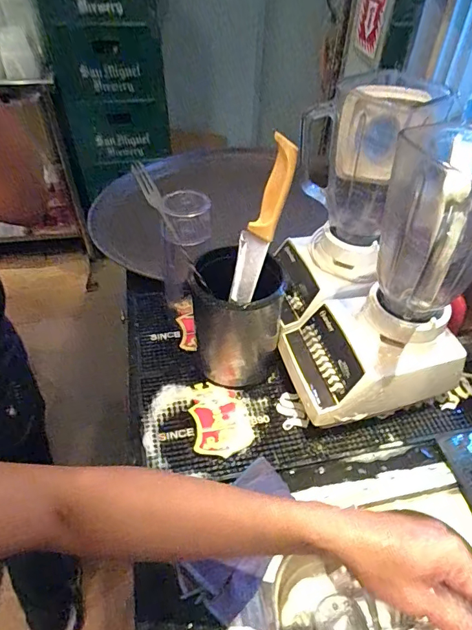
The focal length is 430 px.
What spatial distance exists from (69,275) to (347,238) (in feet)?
7.059

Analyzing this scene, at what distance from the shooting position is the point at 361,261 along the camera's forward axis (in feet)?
2.088

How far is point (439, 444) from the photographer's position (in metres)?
0.577

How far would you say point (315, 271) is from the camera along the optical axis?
2.210 feet

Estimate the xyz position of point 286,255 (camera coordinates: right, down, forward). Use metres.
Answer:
(0.087, -0.098, 0.733)

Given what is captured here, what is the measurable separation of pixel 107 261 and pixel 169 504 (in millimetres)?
2672

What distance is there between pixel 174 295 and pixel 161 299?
0.084 feet

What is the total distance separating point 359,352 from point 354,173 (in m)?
0.235

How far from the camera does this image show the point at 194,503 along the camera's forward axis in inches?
13.04

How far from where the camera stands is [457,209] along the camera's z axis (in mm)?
384

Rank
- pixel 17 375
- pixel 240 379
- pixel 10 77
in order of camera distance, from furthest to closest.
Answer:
pixel 10 77 → pixel 17 375 → pixel 240 379

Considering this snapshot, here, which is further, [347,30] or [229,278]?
[347,30]

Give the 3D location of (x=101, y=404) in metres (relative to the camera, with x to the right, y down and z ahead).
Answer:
(-0.641, 0.433, 2.038)

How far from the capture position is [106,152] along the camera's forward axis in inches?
94.30

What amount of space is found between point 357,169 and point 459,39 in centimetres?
55.6

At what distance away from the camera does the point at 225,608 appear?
431 millimetres

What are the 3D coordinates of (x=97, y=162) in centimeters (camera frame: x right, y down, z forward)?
(-78.8, -86.4, 256.7)

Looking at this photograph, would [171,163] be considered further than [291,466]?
Yes

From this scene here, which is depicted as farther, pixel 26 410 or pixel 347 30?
pixel 347 30

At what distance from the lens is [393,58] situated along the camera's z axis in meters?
0.930

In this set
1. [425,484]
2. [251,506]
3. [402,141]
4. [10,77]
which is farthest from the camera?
[10,77]

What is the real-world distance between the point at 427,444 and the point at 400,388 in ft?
0.354

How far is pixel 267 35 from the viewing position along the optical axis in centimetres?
206.9
